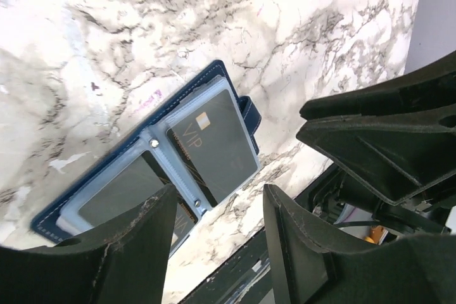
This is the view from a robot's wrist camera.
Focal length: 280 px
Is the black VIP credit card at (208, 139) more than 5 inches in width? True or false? False
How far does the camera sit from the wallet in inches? 7.6 inches
